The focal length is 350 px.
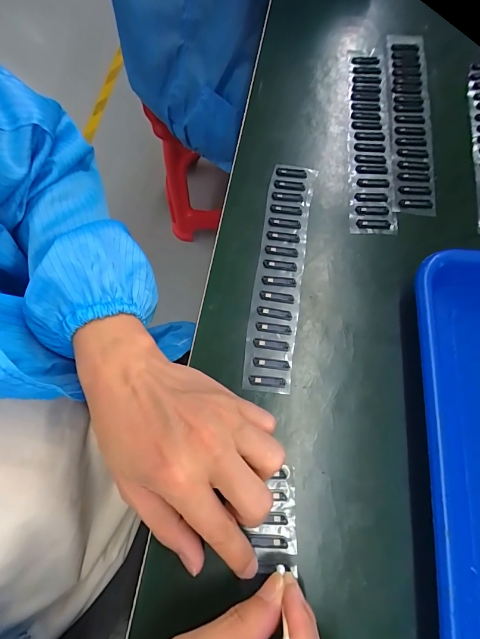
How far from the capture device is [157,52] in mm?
656

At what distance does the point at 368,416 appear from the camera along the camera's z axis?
247 mm

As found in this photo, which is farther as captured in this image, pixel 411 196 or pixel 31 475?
pixel 411 196

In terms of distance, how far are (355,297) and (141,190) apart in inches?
38.89

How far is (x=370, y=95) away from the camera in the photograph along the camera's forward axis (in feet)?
1.14

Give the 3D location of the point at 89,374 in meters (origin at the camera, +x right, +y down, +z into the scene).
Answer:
(-0.097, 0.035, 0.225)

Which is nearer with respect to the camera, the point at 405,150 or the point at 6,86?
the point at 6,86

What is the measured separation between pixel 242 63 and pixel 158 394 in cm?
61.9

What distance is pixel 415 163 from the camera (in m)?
0.32

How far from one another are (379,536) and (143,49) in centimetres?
83.3

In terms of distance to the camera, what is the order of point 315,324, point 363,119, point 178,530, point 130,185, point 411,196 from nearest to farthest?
point 178,530
point 315,324
point 411,196
point 363,119
point 130,185

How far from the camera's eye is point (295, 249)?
29.2cm

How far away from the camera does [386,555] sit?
21.8 cm

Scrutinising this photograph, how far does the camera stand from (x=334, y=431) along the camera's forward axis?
244mm

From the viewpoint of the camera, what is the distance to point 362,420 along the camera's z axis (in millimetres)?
246

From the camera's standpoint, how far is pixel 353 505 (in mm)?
228

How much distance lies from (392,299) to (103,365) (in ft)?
0.71

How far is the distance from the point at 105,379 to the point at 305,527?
16.0cm

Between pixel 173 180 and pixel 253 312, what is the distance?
2.795ft

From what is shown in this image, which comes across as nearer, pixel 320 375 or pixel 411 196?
pixel 320 375

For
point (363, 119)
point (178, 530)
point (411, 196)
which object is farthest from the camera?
point (363, 119)

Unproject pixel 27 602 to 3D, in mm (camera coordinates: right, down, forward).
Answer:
(-178, 237, 293)

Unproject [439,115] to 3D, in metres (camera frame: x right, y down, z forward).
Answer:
(0.191, -0.196, 0.335)
